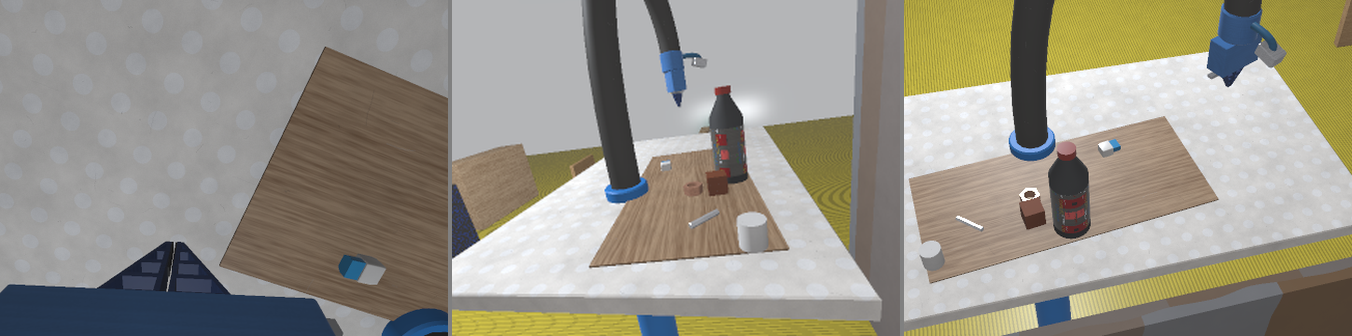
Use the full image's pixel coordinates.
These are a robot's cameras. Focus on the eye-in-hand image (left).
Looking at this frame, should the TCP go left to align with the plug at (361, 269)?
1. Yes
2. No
2.
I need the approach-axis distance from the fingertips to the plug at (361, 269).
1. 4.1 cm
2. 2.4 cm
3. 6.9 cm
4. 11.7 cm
4.
